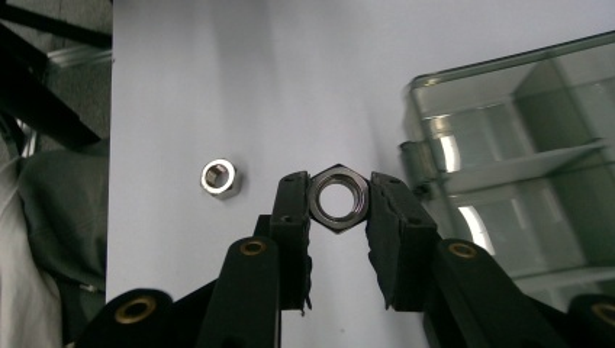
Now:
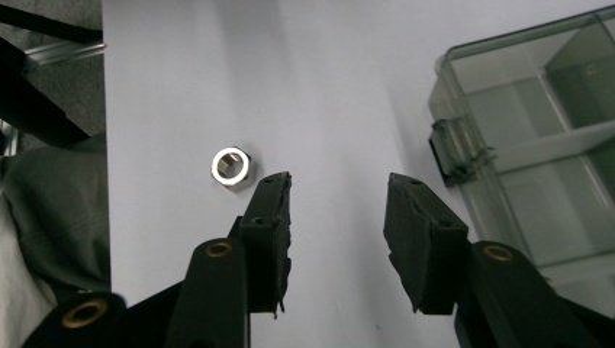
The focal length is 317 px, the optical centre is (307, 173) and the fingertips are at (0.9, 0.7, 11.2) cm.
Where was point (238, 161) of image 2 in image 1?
[224, 172]
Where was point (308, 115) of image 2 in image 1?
[292, 131]
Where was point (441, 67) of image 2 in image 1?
[409, 93]
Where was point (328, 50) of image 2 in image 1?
[314, 71]
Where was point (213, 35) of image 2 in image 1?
[209, 54]
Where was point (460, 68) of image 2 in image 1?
[426, 96]
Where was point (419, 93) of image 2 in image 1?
[396, 114]
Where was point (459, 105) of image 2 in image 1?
[424, 129]
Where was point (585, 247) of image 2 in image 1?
[539, 263]
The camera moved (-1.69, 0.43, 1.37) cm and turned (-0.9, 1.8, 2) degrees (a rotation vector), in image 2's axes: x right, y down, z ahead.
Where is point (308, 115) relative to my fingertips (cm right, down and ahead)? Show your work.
In image 1: (292, 131)
Lens distortion: small
Without the rotation = (292, 131) rotated by (0.9, -1.8, -2) degrees = (280, 127)
Shift in x = 280 - 308 = -28 px
Pixels from centre = 280 - 307 = -27 px
Depth = (focal length · move right - pixels from centre · move ahead) / shift = (317 · (-1.69) - (-27) · 1.37) / (-28) = (-535.73 - (-36.99)) / (-28) = -498.74 / (-28) = 17.8 cm
Right of the camera = (x - centre x) · depth / focal length = (308 - 307) · 17.8 / 317 = 0.1 cm
Down from the camera = (y - centre y) · depth / focal length = (115 - 173) · 17.8 / 317 = -3.3 cm
From the fingertips = (right, down, depth) - fingertips = (0.1, -3.3, 17.8) - (0.9, 0.7, 11.2) = (-0.8, -4.0, 6.6) cm
Between the fingers? no
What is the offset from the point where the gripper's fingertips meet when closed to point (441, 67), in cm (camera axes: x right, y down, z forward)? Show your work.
In image 1: (409, 93)
Lens distortion: small
Without the rotation = (409, 93) rotated by (0.9, -1.8, -2) degrees = (396, 85)
Shift in x = 396 - 441 = -45 px
Pixels from centre = 396 - 307 = 89 px
Depth = (focal length · move right - pixels from centre · move ahead) / shift = (317 · (-1.69) - 89 · 1.37) / (-45) = (-535.73 - 121.93) / (-45) = -657.66 / (-45) = 14.6 cm
Right of the camera ≈ 6.3 cm
Down from the camera ≈ -5.0 cm
From the fingertips = (right, down, depth) - fingertips = (6.3, -5.0, 14.6) - (0.9, 0.7, 11.2) = (5.4, -5.7, 3.4) cm
Between the fingers? no
